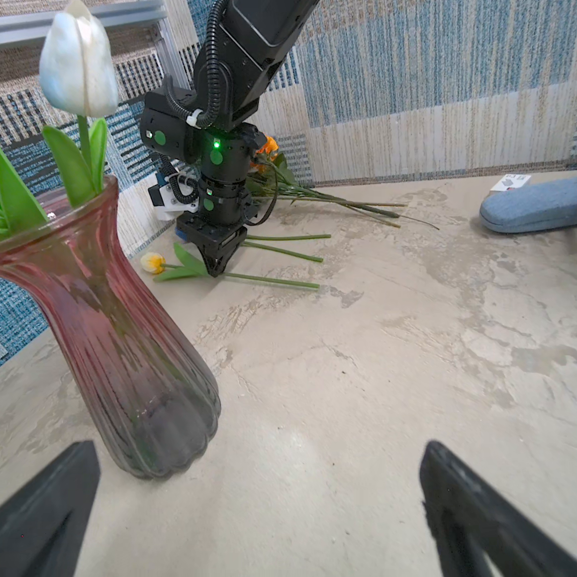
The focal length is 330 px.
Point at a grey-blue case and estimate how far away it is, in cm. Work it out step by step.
Pixel: (567, 203)
Endpoints: (566, 179), (573, 225)
Apparent span = sqrt((573 - 566)**2 + (225 - 179)**2) = 47 px
Physical span ~ 5.3 cm
Distance from the camera = focal length * physical span / apparent span = 330 * 5.3 / 47 = 37.2 cm
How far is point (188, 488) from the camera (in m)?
0.268
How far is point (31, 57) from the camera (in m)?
0.545
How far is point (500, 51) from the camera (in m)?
0.491
